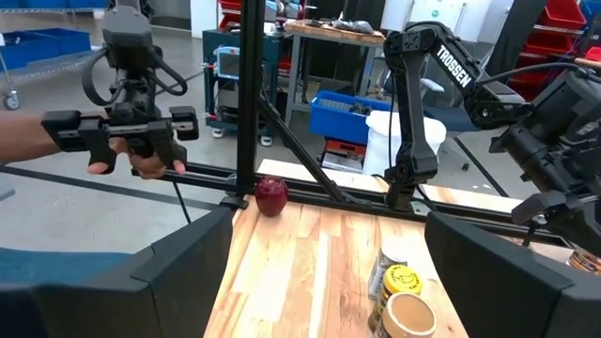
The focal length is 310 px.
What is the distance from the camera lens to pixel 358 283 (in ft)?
1.743

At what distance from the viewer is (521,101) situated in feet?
1.466

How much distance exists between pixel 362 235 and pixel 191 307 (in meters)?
0.598

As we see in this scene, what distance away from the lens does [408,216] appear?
2.315ft

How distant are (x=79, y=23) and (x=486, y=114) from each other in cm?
537.0

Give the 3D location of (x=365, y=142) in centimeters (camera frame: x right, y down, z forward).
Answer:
(43.5, -19.4, 207.8)

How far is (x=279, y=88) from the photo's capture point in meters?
2.883

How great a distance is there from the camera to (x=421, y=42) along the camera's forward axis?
0.574 meters

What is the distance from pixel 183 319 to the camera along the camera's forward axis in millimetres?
73

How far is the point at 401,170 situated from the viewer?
650mm

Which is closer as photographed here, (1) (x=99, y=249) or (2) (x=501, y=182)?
(1) (x=99, y=249)

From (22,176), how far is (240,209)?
2045 millimetres

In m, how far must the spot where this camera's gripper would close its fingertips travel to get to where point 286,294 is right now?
0.426

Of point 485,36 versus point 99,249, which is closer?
point 99,249

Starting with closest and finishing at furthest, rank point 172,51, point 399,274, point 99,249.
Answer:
1. point 399,274
2. point 99,249
3. point 172,51

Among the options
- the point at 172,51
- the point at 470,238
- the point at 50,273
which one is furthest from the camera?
the point at 172,51

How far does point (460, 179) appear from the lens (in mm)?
2635

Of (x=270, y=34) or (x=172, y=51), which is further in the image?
(x=172, y=51)

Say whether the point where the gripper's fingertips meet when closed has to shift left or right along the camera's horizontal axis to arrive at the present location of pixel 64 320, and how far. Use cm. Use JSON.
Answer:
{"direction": "left", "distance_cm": 4.2}

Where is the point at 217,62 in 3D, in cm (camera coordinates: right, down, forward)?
(-65.4, -84.0, 235.8)

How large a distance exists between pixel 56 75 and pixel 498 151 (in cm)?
470.9

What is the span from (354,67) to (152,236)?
2632 mm

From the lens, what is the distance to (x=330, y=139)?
2.251 metres

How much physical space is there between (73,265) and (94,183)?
157.4 centimetres

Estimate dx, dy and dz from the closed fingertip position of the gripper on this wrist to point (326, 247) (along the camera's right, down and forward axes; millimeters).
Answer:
(38, 132, 491)

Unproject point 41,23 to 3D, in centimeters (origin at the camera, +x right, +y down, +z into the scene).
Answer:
(-306.0, -173.9, 355.9)

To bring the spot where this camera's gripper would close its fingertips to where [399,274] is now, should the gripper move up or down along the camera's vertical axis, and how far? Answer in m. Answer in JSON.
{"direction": "down", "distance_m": 0.122}
